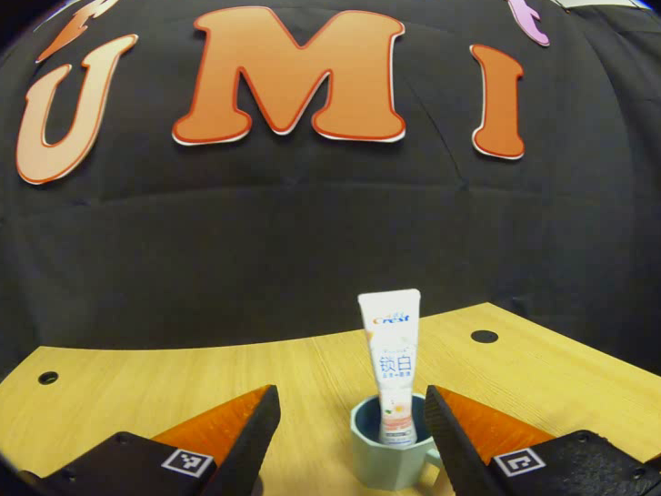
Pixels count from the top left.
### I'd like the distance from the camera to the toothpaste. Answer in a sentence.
The depth is 203 mm.

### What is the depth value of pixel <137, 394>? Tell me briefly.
Somewhere near 352 mm.

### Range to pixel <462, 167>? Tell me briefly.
Approximately 549 mm.

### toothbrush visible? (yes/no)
no

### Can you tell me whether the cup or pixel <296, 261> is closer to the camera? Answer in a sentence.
The nearer one is the cup.

